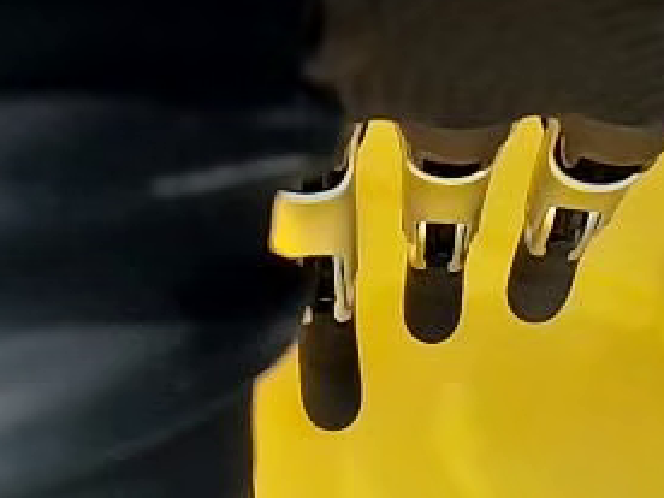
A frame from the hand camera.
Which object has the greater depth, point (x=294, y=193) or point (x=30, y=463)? Farther: point (x=294, y=193)
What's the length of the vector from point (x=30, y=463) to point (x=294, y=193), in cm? Approximately 7.9 cm.
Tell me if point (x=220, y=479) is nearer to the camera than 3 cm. No.
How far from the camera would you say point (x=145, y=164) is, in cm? It's 5.1 cm away.
